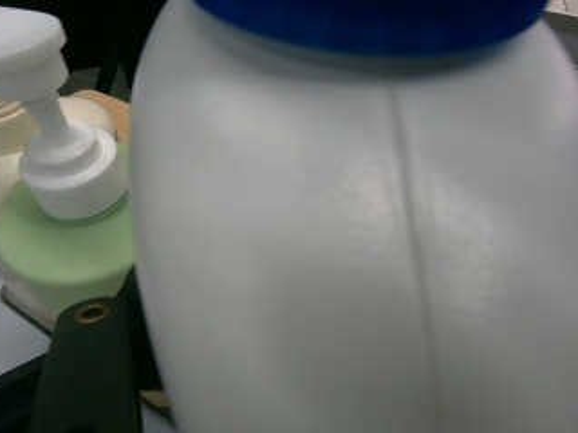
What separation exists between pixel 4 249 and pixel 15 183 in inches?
1.75

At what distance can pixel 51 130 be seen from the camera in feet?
0.431

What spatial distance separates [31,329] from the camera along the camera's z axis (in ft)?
1.026

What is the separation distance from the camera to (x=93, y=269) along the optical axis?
0.463 feet

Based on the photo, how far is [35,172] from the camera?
0.446ft

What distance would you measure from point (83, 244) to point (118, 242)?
0.042ft

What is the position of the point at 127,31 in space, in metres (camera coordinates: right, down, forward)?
(-0.578, -0.662, 1.367)

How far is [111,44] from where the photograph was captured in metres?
1.396

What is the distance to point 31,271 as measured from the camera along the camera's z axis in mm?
140

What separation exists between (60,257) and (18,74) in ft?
0.213

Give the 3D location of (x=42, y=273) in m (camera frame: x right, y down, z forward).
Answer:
(-0.091, 0.021, 0.139)

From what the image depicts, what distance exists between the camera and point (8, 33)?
4.42 inches

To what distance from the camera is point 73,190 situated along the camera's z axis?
138 mm

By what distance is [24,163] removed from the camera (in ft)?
0.450

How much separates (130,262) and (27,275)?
1.48 inches

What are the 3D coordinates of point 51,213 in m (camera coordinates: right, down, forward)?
(-0.091, -0.001, 0.146)
